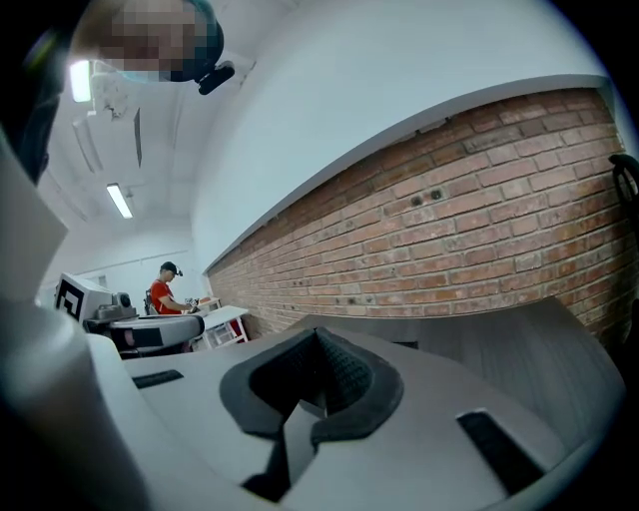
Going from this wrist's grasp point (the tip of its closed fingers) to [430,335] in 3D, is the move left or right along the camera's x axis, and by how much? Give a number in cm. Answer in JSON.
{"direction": "right", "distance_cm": 38.1}

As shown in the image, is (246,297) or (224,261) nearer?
(246,297)

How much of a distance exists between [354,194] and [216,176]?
63.81 inches

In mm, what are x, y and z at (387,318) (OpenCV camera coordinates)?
(314, 295, 592)

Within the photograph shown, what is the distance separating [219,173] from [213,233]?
0.79 m

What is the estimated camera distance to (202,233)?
2307 mm

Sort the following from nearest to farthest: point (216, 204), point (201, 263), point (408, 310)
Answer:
point (408, 310) < point (216, 204) < point (201, 263)

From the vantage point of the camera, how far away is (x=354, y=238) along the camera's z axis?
25.75 inches

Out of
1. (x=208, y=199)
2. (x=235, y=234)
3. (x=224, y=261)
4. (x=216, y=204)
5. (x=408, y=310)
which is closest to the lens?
(x=408, y=310)

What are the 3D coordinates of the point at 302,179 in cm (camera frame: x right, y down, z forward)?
(-6.0, -31.1, 61.3)

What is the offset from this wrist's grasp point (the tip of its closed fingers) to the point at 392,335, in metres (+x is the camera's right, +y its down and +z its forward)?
(0.285, 0.252, 0.364)

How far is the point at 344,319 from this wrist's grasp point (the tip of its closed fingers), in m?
0.69

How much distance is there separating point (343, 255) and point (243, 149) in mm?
1043

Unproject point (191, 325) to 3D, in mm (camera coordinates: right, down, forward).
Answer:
(-140, 84, 131)

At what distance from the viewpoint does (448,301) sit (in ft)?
1.41

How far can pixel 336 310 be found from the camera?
78.3 centimetres

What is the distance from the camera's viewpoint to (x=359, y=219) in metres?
0.62

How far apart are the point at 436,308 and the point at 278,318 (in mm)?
1159

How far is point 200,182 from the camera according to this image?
208.0cm

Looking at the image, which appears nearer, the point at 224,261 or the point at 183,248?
the point at 224,261

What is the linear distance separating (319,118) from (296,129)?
0.14 m

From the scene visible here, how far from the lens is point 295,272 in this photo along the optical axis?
96.5cm

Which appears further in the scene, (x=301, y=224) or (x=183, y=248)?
(x=183, y=248)

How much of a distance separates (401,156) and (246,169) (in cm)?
95.5

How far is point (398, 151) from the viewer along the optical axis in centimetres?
46.1

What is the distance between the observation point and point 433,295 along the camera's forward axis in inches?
18.32

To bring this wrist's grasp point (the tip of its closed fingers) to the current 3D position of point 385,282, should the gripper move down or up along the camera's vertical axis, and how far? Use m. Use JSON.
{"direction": "down", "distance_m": 0.078}
